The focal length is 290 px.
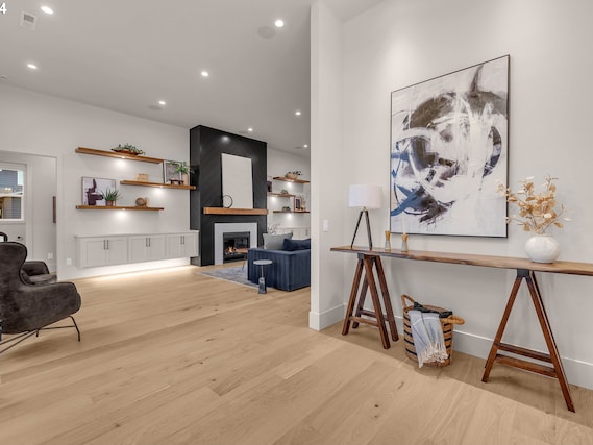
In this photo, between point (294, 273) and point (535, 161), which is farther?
point (294, 273)

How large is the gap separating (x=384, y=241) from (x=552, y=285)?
130cm

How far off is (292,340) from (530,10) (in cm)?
325

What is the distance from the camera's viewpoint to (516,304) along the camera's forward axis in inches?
88.5

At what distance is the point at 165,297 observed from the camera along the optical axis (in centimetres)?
421

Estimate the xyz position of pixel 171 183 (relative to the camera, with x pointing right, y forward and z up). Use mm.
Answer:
(-2831, 6521, 871)

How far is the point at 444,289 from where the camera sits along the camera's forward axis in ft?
8.52

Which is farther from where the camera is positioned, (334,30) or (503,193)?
(334,30)

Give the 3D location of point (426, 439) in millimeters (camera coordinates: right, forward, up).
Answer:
(680, 1527, -1133)

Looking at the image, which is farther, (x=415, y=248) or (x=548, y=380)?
(x=415, y=248)

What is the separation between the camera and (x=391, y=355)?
2.43 m

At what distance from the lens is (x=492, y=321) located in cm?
235

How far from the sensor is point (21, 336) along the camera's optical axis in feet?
9.08

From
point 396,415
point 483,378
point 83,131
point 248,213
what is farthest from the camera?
point 248,213

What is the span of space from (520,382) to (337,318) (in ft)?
5.23

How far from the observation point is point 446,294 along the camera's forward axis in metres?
2.59

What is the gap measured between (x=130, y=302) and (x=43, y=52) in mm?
3491

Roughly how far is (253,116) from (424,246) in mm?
4771

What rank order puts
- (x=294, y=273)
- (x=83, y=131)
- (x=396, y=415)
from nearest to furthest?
(x=396, y=415)
(x=294, y=273)
(x=83, y=131)

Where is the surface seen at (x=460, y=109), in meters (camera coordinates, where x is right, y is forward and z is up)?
(1.38, 2.47, 0.95)

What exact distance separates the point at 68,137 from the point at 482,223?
664cm

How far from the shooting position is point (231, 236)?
24.2 feet

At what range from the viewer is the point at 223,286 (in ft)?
16.0
